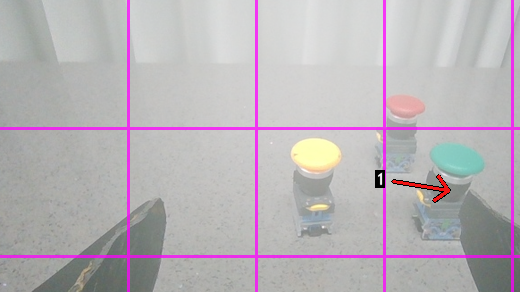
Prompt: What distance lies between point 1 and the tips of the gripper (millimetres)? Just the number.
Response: 216

